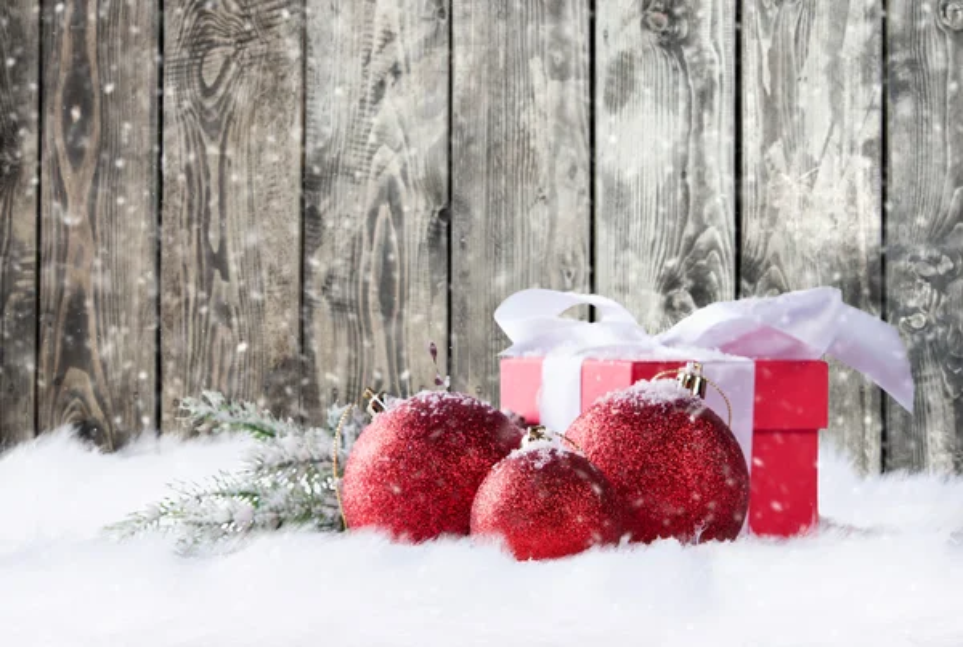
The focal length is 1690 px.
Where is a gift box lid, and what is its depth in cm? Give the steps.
Location: (771, 392)
Opposite edges: (504, 379), (828, 395)
Size in pixels = √((828 - 504)² + (395 - 379)²) = 324 px
True size ≈ 15.0 cm
Depth = focal length · true size / size in pixels = 1690 · 15.0 / 324 = 78.2 cm
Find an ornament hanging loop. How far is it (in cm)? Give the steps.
Location: (339, 434)
Opposite edges: (345, 528), (368, 389)
Size in pixels = √((368 - 345)² + (528 - 389)²) = 141 px
True size ≈ 6.5 cm
Depth = focal length · true size / size in pixels = 1690 · 6.5 / 141 = 77.9 cm
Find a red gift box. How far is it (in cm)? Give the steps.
Location: (771, 427)
Opposite edges: (501, 360), (816, 456)
Size in pixels = √((816 - 501)² + (456 - 360)²) = 329 px
True size ≈ 15.2 cm
Depth = focal length · true size / size in pixels = 1690 · 15.2 / 329 = 78.1 cm
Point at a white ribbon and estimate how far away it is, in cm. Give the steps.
Location: (700, 339)
Opposite edges: (511, 339), (902, 342)
Size in pixels = √((902 - 511)² + (342 - 339)²) = 391 px
True size ≈ 18.4 cm
Depth = focal length · true size / size in pixels = 1690 · 18.4 / 391 = 79.5 cm
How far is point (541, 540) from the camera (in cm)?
67.3
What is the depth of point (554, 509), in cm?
67.3
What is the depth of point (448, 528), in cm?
71.6
